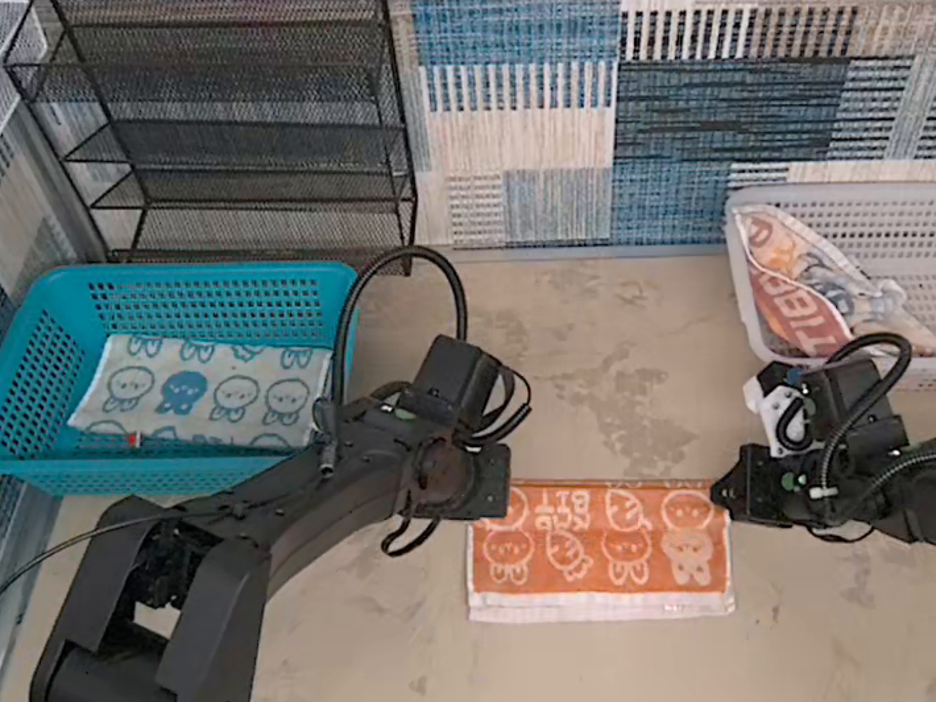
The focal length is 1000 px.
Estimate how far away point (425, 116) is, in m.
1.122
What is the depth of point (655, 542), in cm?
97.4
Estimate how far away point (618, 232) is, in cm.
125.4
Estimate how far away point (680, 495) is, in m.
0.968
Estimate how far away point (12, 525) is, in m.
1.058
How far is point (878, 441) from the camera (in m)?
0.779
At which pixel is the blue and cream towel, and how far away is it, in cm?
(164, 387), 108.8 cm
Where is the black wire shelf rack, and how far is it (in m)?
(194, 119), 1.115 m
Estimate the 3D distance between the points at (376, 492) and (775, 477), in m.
0.377
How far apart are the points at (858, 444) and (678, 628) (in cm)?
26.7
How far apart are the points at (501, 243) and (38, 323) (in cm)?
53.1
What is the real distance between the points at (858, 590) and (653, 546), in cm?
19.8
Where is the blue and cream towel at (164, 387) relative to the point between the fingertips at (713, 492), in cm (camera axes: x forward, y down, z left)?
12.2, -9.7, 57.8
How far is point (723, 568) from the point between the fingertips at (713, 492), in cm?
7.2
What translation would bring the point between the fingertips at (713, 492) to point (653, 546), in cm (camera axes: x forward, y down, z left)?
0.6, 5.3, 5.8
